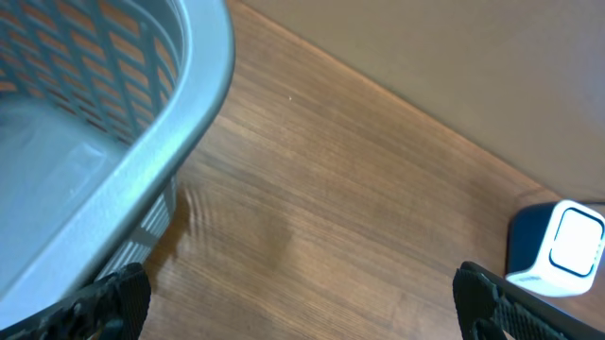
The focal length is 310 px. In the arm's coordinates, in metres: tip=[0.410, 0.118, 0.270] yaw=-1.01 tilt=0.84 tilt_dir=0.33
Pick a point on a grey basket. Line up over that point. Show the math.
Grey basket: pixel (116, 66)
Spot straight below the gripper: (239, 282)
Offset right in the image ≈ -0.108 m
Offset up in the image ≈ 0.139 m
Image right, in the arm's axes = (cos(yaw), sin(yaw)) = (cos(-1.01), sin(-1.01)) = (0.532, -0.847)
Image up, in the arm's axes = (-sin(yaw), cos(yaw)) = (0.847, 0.532)
Move = offset right × image right + offset up × image up = -0.108 × (0.532, -0.847) + 0.139 × (0.847, 0.532) = (0.060, 0.165) m
Goal = tip + move = (0.410, 0.118) + (0.060, 0.165) = (0.470, 0.283) m
Distance to move = √(0.060² + 0.165²) = 0.176 m
Lined up already (within 0.02 m)? 0.176 ≥ 0.02, so no
